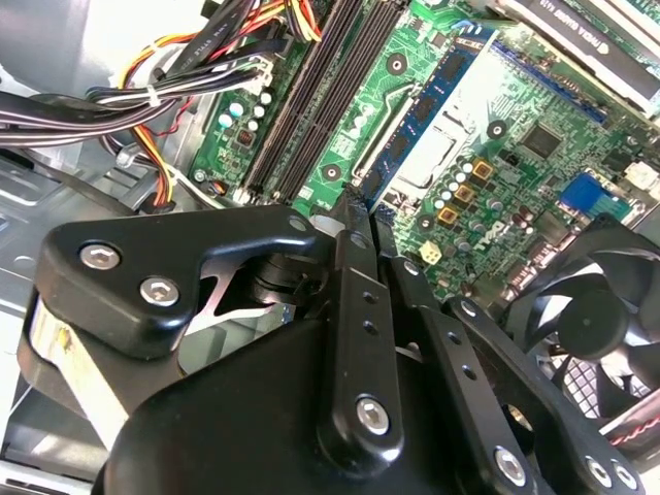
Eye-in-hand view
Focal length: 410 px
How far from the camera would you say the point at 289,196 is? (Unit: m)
approximately 0.268 m

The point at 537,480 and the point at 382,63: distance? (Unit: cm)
approximately 21.7 cm

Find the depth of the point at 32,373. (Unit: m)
approximately 0.082 m

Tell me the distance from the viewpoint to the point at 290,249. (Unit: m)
approximately 0.107 m

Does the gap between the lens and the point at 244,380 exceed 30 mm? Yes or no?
yes

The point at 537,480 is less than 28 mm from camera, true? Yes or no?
no

